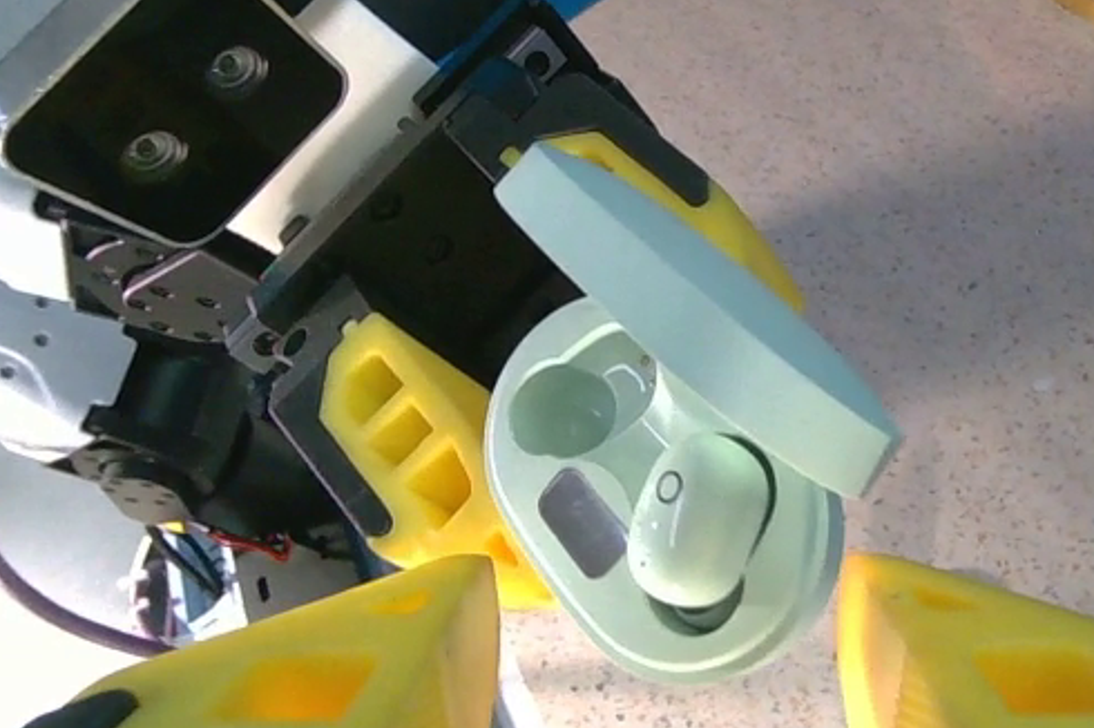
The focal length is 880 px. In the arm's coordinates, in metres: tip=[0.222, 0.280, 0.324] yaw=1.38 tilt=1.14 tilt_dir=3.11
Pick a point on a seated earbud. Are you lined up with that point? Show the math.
Seated earbud: at (693, 525)
Spot straight below the gripper: (709, 640)
Gap right in the picture ~ 0.001 m
Gap up in the picture ~ 0.010 m
Picture right, in the arm's axes = (cos(yaw), sin(yaw)) = (cos(1.38), sin(1.38)) = (0.190, 0.982)
Picture up, in the arm's axes = (-sin(yaw), cos(yaw)) = (-0.982, 0.190)
Move = gap right * picture right + gap up * picture up = 0.001 * (0.190, 0.982) + 0.010 * (-0.982, 0.190) = (-0.010, 0.003) m
Target = tip + move = (0.222, 0.280) + (-0.010, 0.003) = (0.212, 0.283) m
Distance to move = sqrt((-0.010)**2 + 0.003**2) = 0.010 m
Lined up (within 0.02 m)? 0.010 < 0.02, so yes
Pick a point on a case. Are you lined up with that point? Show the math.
Case: at (583, 525)
Spot straight below the gripper: (709, 640)
Gap right in the picture ~ -0.017 m
Gap up in the picture ~ 0.016 m
Picture right, in the arm's axes = (cos(yaw), sin(yaw)) = (cos(1.38), sin(1.38)) = (0.190, 0.982)
Picture up, in the arm's axes = (-sin(yaw), cos(yaw)) = (-0.982, 0.190)
Move = gap right * picture right + gap up * picture up = -0.017 * (0.190, 0.982) + 0.016 * (-0.982, 0.190) = (-0.019, -0.014) m
Target = tip + move = (0.222, 0.280) + (-0.019, -0.014) = (0.203, 0.266) m
Distance to move = sqrt((-0.019)**2 + (-0.014)**2) = 0.024 m
Lined up (within 0.02 m)? 0.024 >= 0.02, so no
